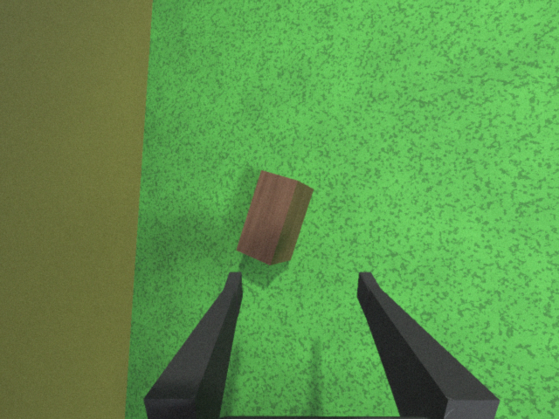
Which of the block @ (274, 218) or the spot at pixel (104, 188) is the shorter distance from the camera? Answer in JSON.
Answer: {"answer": "block @ (274, 218)"}
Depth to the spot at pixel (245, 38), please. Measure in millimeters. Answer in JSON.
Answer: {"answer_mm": 347}
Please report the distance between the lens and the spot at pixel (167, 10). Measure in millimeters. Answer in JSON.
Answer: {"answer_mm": 407}
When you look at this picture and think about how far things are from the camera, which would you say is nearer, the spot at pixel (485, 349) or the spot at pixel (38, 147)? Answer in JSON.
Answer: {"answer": "spot at pixel (485, 349)"}
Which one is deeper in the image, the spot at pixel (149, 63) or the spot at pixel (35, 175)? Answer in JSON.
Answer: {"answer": "spot at pixel (35, 175)"}
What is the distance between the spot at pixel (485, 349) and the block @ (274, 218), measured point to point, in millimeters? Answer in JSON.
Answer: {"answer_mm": 208}
